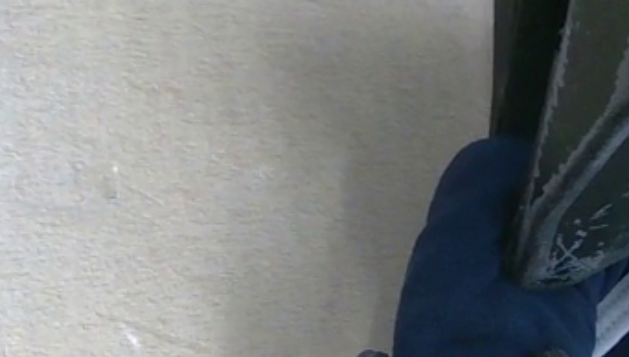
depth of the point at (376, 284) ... 6.4 inches
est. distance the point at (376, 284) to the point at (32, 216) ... 2.5 inches
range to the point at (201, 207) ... 6.3 inches
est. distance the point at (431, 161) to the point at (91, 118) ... 2.6 inches
